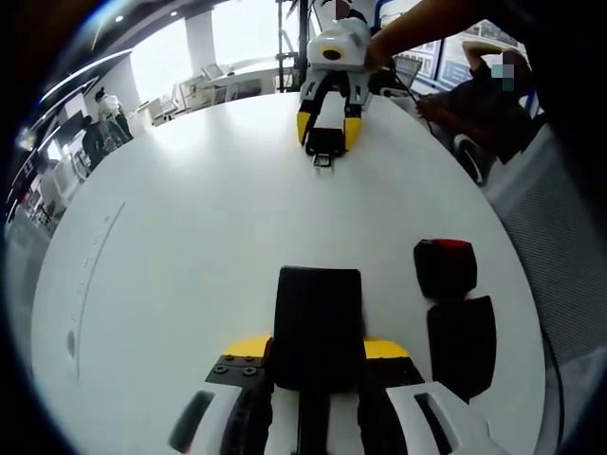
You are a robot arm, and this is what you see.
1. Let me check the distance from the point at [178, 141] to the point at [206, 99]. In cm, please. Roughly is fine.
roughly 392 cm
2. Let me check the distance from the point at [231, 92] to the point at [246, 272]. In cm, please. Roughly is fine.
roughly 217 cm
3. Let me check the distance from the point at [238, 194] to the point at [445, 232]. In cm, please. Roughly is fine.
roughly 22 cm
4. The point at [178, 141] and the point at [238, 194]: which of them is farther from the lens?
the point at [178, 141]
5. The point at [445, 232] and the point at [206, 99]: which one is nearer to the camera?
the point at [445, 232]
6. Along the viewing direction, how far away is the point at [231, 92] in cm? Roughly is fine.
roughly 148 cm
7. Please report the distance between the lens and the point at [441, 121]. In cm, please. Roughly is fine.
roughly 63 cm
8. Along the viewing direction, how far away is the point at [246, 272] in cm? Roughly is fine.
roughly 15 cm
